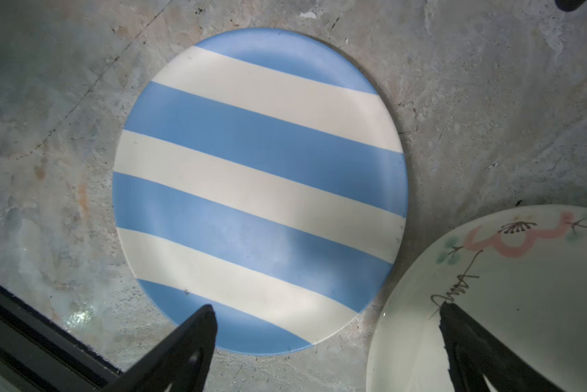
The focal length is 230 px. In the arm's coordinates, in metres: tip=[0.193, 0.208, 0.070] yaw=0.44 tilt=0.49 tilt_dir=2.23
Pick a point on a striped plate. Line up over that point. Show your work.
Striped plate: pixel (261, 177)
Where the gripper would land: (334, 267)
Error right in the picture: about -0.051 m
Error up in the picture: about 0.058 m
Picture right, in the arm's axes = (cos(yaw), sin(yaw)) = (cos(0.44), sin(0.44)) = (0.905, 0.426)
Picture up, in the arm's axes = (-sin(yaw), cos(yaw)) = (-0.426, 0.905)
Move = error right * picture right + error up * picture up = -0.051 * (0.905, 0.426) + 0.058 * (-0.426, 0.905) = (-0.071, 0.031) m
New position = tip + move = (0.193, 0.208) + (-0.071, 0.031) = (0.122, 0.239) m
Length of the move = sqrt((-0.071)^2 + 0.031^2) = 0.077 m
Lined up before the move (within 0.02 m)? 0.077 >= 0.02, so no
